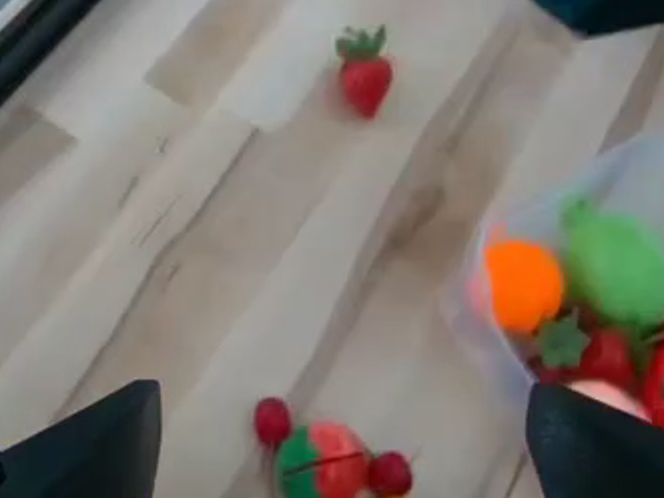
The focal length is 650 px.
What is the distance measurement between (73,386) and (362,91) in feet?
0.779

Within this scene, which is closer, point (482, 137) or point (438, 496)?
point (438, 496)

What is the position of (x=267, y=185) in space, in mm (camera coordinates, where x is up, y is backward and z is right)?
(37, -387, -39)

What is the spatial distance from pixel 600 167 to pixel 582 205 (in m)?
0.066

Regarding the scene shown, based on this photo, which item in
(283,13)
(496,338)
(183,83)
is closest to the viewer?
(496,338)

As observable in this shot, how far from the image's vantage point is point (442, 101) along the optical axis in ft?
1.420

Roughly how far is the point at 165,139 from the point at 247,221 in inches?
2.76

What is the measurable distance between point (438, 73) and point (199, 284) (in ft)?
0.696

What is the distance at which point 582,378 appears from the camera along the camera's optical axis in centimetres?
35.5

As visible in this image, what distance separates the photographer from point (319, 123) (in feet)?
1.339

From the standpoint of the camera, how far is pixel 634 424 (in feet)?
0.291

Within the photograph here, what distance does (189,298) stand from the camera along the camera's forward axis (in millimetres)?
354

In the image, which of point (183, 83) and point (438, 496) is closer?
point (438, 496)

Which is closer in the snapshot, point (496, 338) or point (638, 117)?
point (496, 338)

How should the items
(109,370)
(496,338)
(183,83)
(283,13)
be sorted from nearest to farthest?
(109,370)
(496,338)
(183,83)
(283,13)

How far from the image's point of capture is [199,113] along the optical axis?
1.293ft

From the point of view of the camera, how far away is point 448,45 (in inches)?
17.68

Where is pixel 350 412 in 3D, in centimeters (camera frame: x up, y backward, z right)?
(-8.9, -35.0, 0.9)

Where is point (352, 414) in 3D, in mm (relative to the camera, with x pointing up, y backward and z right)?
(-90, -350, 10)

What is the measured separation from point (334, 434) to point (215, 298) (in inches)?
4.07

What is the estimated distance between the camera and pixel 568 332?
35.7cm

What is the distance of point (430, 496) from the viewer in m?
0.342

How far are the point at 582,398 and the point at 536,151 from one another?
359 mm
